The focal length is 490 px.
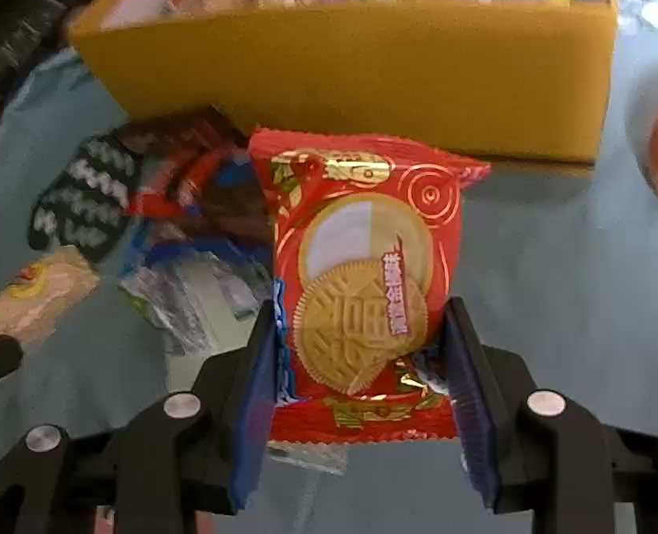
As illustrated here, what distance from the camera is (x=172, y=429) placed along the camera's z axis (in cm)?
7.8

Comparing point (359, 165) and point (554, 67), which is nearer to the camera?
point (359, 165)

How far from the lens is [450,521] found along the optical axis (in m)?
0.201

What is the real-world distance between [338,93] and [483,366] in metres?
0.194

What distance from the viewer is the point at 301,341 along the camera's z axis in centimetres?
11.3

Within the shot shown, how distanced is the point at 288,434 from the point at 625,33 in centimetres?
34.9

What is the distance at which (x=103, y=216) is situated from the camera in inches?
13.92

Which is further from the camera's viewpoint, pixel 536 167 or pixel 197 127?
pixel 197 127

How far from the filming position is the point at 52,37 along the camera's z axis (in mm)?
461

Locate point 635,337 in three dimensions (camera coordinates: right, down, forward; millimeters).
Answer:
(149, 40, 205)

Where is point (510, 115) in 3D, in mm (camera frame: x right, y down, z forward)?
(91, -75, 224)

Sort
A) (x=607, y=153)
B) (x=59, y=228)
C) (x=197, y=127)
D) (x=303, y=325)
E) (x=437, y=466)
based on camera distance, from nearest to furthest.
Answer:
(x=303, y=325) → (x=437, y=466) → (x=607, y=153) → (x=197, y=127) → (x=59, y=228)

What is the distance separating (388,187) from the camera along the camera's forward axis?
114mm

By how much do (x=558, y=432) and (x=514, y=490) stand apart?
0.041 ft

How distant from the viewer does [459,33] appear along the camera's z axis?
0.184m

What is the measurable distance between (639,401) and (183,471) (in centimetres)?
20.9

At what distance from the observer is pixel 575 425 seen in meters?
0.073

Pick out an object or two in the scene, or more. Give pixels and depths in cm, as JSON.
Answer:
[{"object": "yellow box", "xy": [372, 61], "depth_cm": 21.7}, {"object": "red biscuit packet", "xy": [365, 275], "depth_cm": 11.2}]
